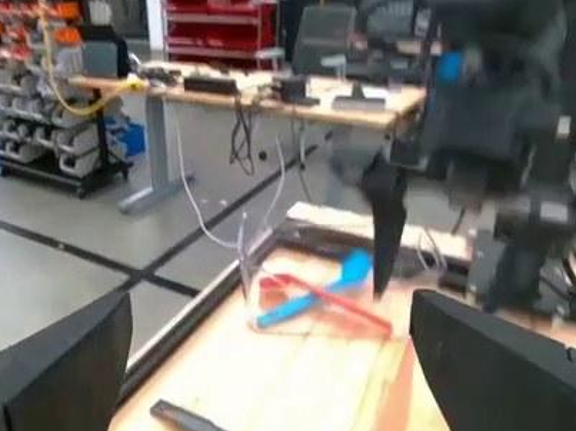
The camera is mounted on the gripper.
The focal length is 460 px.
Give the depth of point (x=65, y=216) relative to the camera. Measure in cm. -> 267.5cm or so.
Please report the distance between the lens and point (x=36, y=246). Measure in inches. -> Estimated at 92.5in.
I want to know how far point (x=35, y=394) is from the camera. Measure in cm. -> Depth: 6.0cm.
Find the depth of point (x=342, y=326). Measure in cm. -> Looks like 62.1cm.
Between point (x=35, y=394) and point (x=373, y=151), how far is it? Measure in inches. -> It's about 11.3in.
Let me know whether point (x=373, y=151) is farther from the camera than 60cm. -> No.
